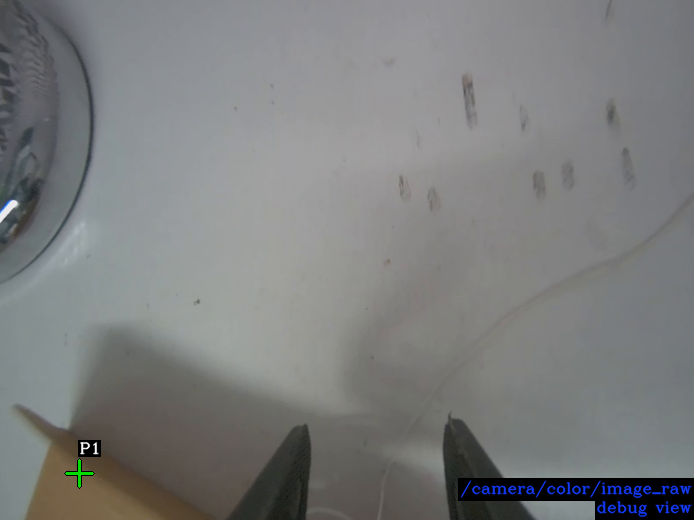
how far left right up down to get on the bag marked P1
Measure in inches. Left 5.1in and down 1.9in
